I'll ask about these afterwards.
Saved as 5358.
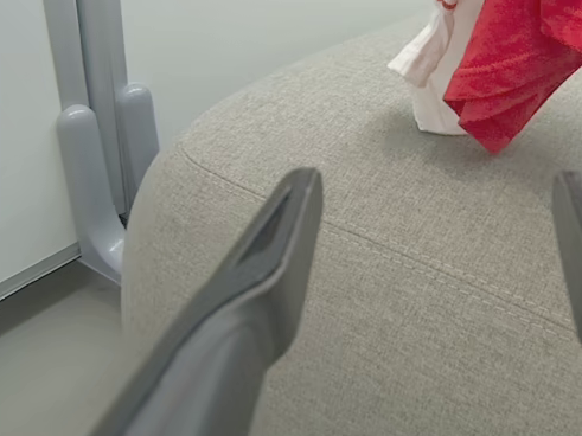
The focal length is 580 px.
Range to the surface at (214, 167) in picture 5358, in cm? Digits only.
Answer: 37.7
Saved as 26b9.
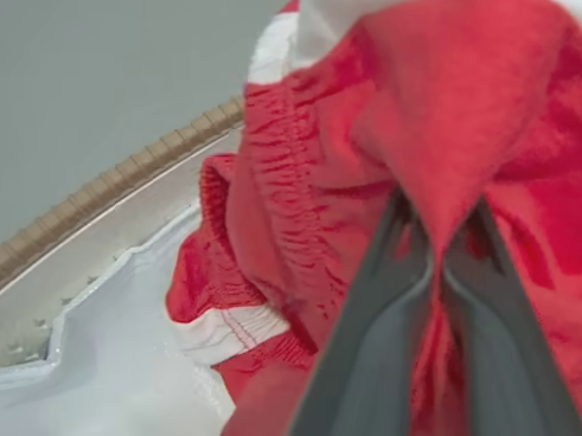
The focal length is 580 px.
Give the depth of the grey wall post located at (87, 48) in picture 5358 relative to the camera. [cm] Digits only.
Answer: 62.3
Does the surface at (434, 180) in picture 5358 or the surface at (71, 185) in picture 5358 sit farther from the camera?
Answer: surface at (71, 185) in picture 5358
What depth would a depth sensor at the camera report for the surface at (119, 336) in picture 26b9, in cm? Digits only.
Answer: 29.6
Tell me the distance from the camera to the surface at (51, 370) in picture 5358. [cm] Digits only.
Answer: 65.9
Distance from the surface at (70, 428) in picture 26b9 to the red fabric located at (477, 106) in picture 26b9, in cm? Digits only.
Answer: 26.4
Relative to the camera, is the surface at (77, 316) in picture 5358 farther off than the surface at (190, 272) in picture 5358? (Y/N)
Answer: Y.
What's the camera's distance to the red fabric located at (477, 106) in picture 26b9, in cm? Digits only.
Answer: 8.5
